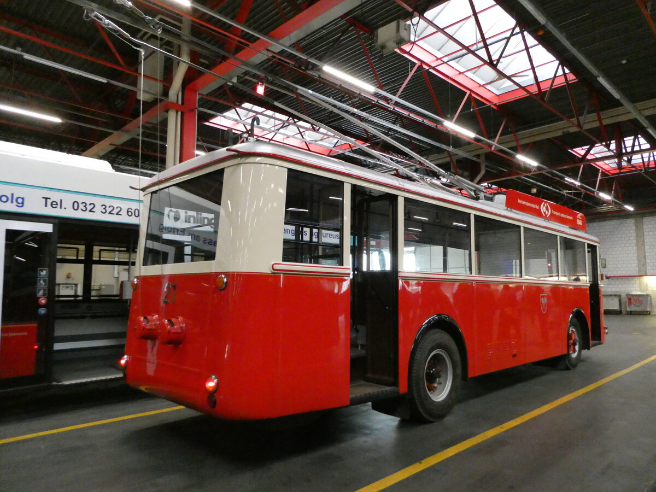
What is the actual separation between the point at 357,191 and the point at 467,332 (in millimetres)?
2437

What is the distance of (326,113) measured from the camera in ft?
45.9

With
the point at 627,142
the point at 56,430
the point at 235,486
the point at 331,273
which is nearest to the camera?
the point at 235,486

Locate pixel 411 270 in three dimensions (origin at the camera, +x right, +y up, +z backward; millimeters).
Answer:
(955, -279, -5172)

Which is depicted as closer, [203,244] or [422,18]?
[203,244]

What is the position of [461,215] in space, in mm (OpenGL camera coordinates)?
(1773, 411, -6012)

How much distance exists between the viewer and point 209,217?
4102 millimetres

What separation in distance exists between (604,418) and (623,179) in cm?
2206

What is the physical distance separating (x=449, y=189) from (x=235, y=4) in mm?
5823

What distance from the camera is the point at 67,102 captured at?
1166 centimetres

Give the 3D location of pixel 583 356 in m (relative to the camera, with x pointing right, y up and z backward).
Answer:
(6.03, -2.61, -10.64)

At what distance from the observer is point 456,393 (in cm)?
566

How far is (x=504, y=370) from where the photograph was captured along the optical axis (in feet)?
29.2

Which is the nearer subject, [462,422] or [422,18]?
[462,422]

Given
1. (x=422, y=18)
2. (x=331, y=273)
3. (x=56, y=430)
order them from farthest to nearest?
(x=422, y=18)
(x=56, y=430)
(x=331, y=273)

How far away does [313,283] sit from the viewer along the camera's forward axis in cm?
405

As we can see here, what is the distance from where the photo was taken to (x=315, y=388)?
396 cm

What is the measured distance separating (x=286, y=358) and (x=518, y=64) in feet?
35.0

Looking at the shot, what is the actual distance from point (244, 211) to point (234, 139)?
106 centimetres

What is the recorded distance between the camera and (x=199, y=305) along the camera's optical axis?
3.91 m

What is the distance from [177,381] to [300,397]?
1109 millimetres

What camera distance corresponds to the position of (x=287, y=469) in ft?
12.8

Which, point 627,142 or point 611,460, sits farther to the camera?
point 627,142
